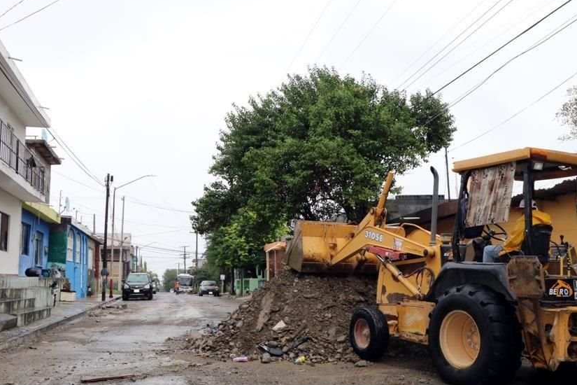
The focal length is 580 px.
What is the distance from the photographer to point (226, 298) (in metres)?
46.0

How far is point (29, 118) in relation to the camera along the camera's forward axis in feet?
72.9

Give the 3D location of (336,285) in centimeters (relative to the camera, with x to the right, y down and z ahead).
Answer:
(93, 181, 1127)

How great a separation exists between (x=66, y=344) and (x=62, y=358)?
2.66 metres

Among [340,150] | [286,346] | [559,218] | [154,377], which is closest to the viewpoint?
[154,377]

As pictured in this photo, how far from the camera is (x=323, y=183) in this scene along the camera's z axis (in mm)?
18878

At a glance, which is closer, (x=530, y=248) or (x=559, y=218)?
(x=530, y=248)

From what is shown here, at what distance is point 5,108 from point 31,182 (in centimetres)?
315

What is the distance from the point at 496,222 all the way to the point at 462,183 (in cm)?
88

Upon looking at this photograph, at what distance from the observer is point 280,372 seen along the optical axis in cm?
881

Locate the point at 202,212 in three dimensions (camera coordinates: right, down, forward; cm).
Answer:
(-399, 93, 2676)

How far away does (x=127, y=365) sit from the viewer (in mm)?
9796

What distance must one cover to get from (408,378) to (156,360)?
4584 mm

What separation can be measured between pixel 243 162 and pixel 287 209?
3331 millimetres

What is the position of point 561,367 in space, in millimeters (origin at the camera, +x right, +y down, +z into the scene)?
(3710, 2377, 7837)

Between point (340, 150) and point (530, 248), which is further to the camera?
point (340, 150)

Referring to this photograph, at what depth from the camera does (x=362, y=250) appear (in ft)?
35.3

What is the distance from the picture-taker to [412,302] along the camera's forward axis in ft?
29.5

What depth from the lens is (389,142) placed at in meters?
18.7

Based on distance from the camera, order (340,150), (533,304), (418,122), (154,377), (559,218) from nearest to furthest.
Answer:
(533,304) → (154,377) → (559,218) → (340,150) → (418,122)

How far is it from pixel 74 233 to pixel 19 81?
21642mm

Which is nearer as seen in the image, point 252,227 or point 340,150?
point 340,150

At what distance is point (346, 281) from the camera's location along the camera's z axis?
449 inches
